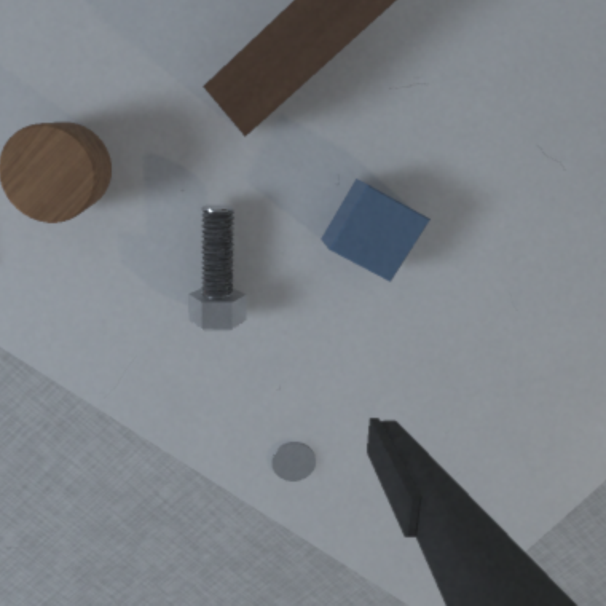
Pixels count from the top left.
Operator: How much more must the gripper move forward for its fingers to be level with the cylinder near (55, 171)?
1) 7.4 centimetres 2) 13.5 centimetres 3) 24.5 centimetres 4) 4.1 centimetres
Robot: 2
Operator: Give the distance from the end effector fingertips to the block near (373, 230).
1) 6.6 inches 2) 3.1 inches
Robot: 1
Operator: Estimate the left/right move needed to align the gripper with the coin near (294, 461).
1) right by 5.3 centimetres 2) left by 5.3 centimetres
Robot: 1
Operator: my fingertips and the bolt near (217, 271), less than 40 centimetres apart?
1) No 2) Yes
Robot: 2
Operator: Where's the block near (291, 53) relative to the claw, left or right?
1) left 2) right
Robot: 2
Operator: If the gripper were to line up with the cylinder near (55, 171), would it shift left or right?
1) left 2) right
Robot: 1
